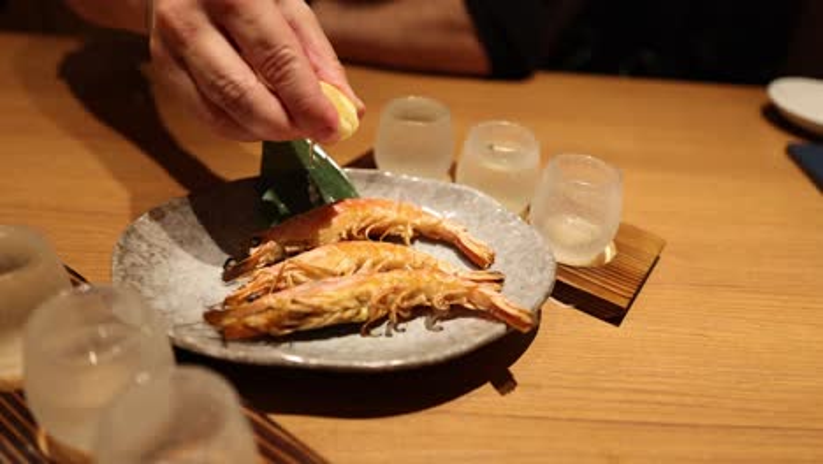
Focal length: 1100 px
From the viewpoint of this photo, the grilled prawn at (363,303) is 20.1 inches away.
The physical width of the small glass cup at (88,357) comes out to 1.8 inches.
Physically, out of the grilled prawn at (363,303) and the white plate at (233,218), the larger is the white plate.
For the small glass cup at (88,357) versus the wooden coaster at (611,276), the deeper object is the wooden coaster.
